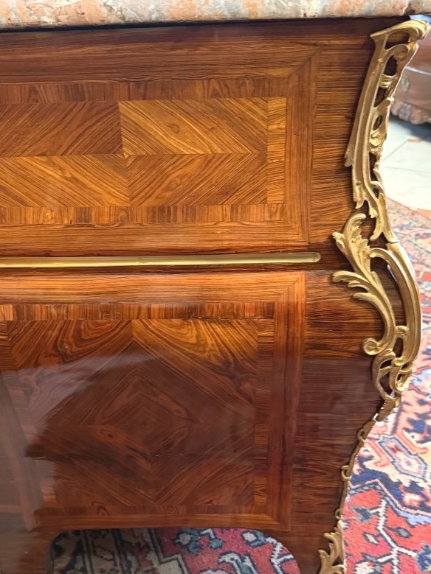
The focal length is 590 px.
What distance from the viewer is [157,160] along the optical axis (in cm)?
64

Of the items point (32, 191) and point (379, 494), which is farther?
point (379, 494)

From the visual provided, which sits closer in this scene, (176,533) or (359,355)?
(359,355)

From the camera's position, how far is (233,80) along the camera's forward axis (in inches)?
23.5

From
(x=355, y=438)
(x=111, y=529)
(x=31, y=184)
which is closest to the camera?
(x=31, y=184)

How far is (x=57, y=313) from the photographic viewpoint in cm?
69

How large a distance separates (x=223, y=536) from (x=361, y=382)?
0.56 metres

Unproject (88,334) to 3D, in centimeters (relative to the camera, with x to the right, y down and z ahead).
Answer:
(-15, 6, 69)

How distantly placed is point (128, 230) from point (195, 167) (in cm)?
10

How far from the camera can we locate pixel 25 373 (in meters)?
0.72

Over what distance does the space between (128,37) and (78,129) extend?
10cm

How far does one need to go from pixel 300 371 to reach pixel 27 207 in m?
0.36

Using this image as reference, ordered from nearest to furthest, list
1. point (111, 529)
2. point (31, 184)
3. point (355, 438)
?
point (31, 184)
point (355, 438)
point (111, 529)

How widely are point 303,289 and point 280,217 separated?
86mm

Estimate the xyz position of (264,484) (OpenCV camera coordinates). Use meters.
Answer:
(0.07, 0.28, 0.82)

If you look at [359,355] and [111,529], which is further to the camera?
[111,529]

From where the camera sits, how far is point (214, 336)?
691 mm

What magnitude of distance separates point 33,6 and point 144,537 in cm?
92

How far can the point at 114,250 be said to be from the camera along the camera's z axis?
0.68 meters

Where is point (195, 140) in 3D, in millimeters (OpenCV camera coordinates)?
(-21, -150, 625)

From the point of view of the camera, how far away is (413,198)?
2.57 m

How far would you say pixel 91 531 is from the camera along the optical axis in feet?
3.68

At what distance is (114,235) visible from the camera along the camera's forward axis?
2.19ft
